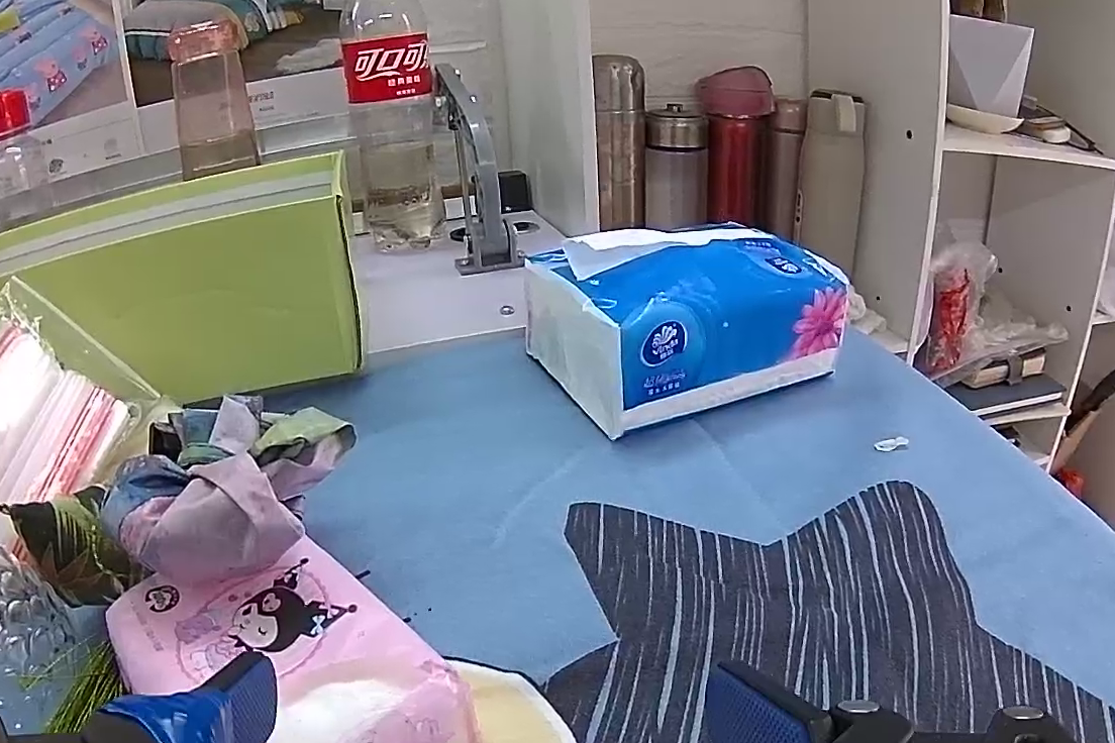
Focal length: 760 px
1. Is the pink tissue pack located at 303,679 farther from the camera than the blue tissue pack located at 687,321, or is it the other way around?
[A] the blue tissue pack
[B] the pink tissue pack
A
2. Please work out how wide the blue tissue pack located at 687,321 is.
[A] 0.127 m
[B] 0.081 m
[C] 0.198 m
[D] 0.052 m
B
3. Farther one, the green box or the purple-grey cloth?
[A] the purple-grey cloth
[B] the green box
B
